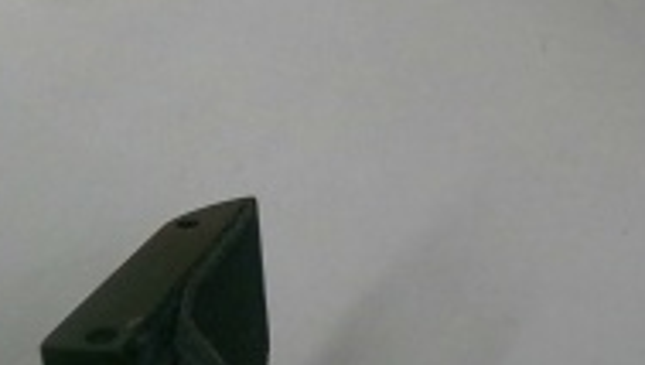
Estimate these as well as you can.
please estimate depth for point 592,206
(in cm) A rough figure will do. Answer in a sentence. Its depth is about 17 cm.
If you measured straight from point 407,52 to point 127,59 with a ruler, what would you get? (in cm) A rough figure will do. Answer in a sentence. That's roughly 6 cm.
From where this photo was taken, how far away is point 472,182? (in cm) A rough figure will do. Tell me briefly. Somewhere near 17 cm.
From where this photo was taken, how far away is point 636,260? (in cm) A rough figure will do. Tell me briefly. Close to 16 cm.
